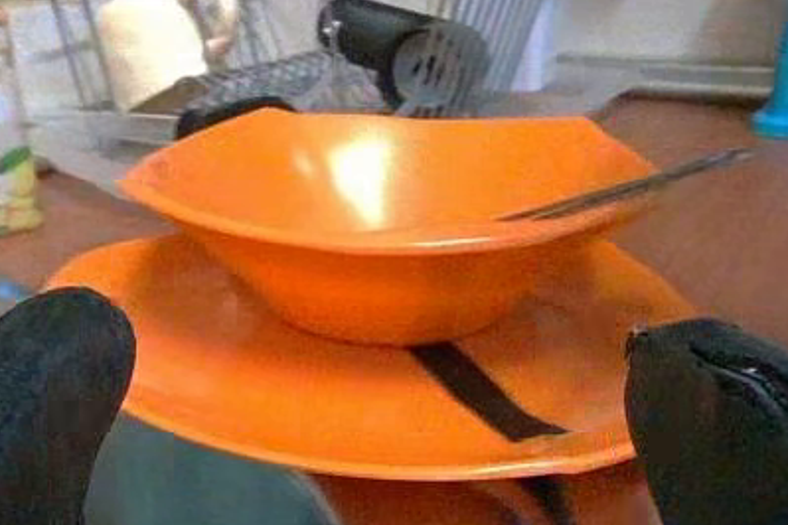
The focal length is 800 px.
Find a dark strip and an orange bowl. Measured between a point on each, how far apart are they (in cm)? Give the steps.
Dark strip: at (451, 368), depth ≈ 26.3 cm
Orange bowl: at (350, 216), depth ≈ 36.0 cm
Offset across the image ≈ 6.4 cm
Depth offset = 36.0 - 26.3 = 9.7 cm
Total distance = √(offset across the image² + depth offset²) = √(6.4² + 9.7²) = 11.6 cm
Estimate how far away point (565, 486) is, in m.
0.21
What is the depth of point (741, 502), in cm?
7.5
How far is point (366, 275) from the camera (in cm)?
22.6
